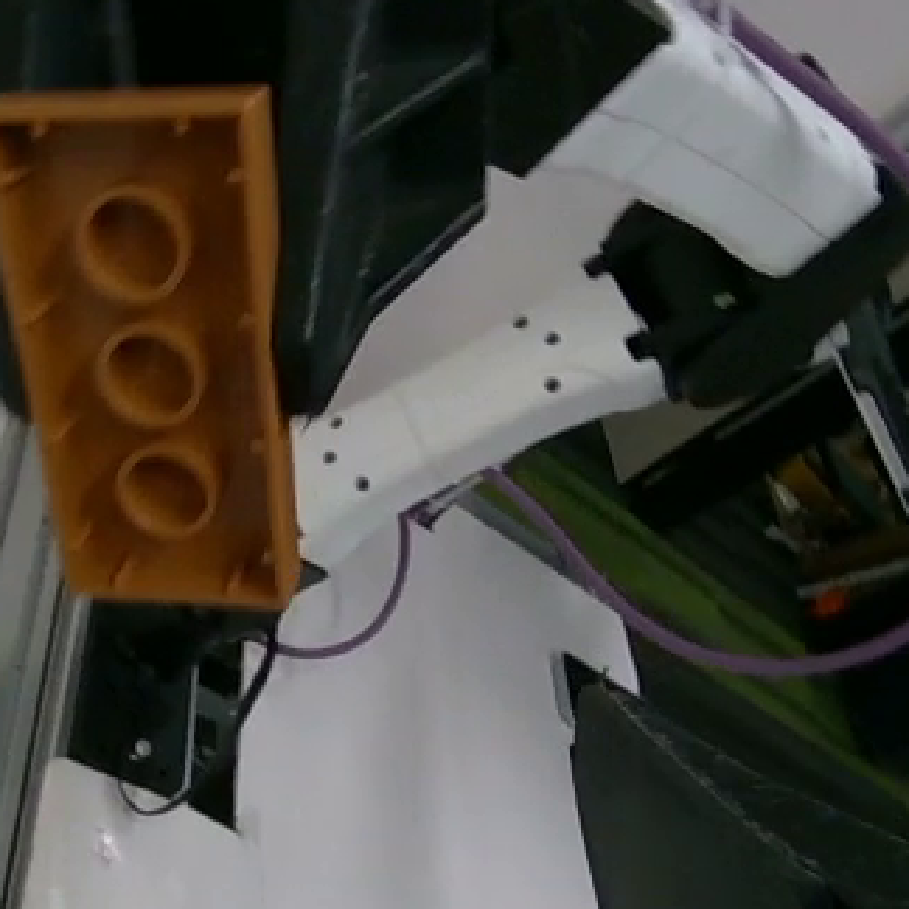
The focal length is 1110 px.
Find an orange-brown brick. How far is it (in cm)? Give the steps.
Pixel: (138, 338)
Opposite edges: (122, 91), (153, 601)
Apparent span = √((153 − 122)² + (601 − 91)²) = 511 px
Physical span ≈ 6.3 cm
Depth = focal length × physical span / apparent span = 1110 × 6.3 / 511 = 13.7 cm
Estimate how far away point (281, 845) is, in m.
0.659
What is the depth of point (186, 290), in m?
0.128
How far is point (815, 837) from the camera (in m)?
0.091
